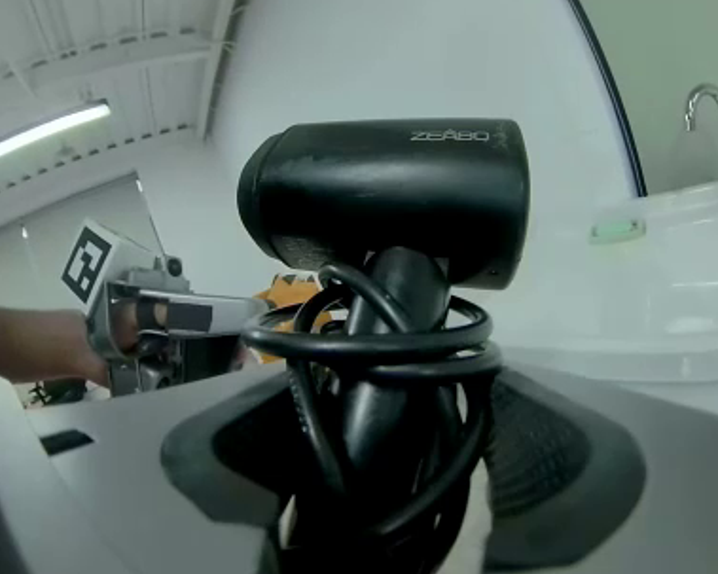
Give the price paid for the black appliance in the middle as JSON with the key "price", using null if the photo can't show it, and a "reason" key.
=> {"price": null, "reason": "The photo doesn't show what was paid for it."}
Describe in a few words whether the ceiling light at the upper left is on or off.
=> It is on
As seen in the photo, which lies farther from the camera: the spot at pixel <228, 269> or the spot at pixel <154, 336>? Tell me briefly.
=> the spot at pixel <228, 269>
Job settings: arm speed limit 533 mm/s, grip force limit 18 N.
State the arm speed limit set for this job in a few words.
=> 533 mm/s
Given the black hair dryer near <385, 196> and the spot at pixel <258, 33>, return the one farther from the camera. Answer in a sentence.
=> The spot at pixel <258, 33> sits farther back.
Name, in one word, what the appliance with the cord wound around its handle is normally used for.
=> Drying
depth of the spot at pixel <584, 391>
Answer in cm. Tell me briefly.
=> Estimated at 6.8cm.
